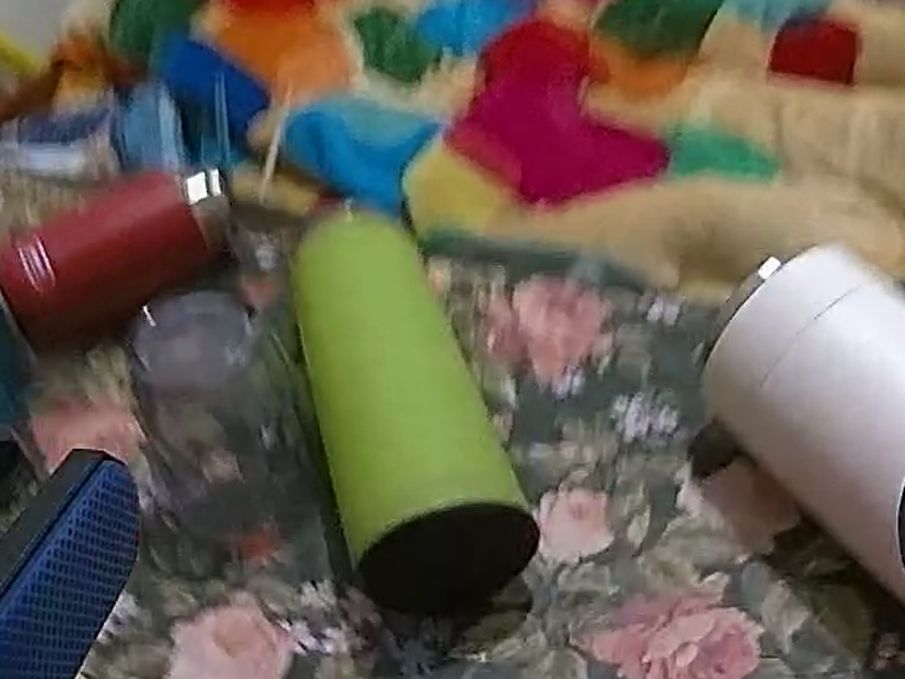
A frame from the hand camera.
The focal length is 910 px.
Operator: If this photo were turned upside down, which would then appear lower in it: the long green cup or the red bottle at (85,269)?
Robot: The red bottle
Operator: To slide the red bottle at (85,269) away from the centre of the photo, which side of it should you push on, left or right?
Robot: Right
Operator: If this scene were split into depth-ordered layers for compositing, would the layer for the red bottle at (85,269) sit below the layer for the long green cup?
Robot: Yes
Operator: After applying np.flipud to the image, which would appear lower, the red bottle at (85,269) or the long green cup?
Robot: The red bottle
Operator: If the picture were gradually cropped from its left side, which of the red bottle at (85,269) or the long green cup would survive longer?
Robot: The long green cup
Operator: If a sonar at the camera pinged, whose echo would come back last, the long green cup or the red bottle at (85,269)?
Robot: The red bottle
